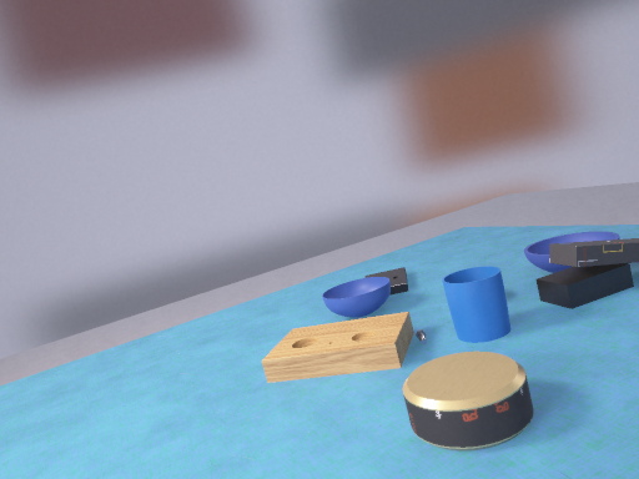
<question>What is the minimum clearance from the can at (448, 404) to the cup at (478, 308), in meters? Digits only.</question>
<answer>0.10</answer>
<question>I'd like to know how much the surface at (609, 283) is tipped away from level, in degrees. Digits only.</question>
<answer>90</answer>
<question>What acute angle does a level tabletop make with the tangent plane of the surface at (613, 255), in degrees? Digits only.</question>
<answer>90</answer>
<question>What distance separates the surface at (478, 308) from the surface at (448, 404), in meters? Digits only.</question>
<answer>0.18</answer>
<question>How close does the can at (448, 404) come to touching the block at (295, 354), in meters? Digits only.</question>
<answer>0.08</answer>
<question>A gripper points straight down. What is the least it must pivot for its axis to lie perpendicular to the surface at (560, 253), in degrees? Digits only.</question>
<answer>77</answer>
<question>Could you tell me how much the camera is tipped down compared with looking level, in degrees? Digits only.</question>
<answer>7</answer>
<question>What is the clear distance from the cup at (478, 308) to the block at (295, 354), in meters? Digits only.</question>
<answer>0.05</answer>
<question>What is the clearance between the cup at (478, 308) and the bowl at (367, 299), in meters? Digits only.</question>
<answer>0.13</answer>
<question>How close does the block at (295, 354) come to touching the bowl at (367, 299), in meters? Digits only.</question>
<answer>0.06</answer>
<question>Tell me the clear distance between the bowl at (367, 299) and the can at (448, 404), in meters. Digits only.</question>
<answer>0.25</answer>
